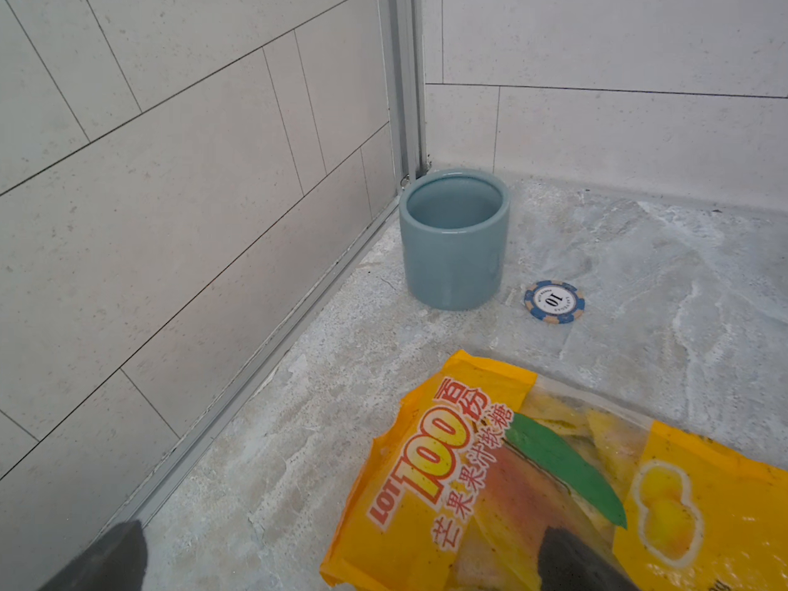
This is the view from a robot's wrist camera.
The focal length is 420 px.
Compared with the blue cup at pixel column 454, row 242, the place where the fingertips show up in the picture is lower.
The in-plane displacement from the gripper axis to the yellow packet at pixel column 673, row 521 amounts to 5 in to the right and 2 in down.
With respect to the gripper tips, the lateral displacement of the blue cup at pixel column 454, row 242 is 3 in to the right.
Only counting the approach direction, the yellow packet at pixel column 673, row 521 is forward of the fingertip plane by 2 in.
